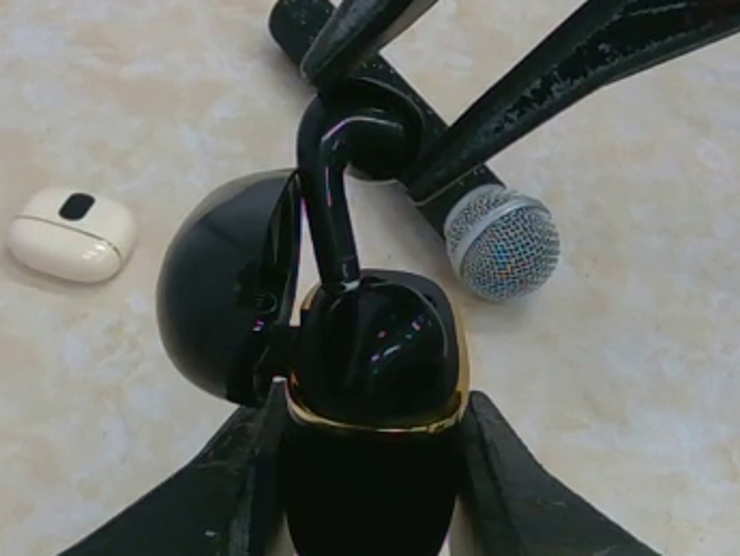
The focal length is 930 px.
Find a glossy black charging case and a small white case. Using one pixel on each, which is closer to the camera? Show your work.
Glossy black charging case: pixel (372, 423), depth ≈ 10.4 cm
Small white case: pixel (71, 237), depth ≈ 40.9 cm
Compare the depths: 10.4 < 40.9
Answer: glossy black charging case
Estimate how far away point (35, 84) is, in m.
0.51
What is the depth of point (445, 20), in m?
0.59
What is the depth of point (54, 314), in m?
0.41
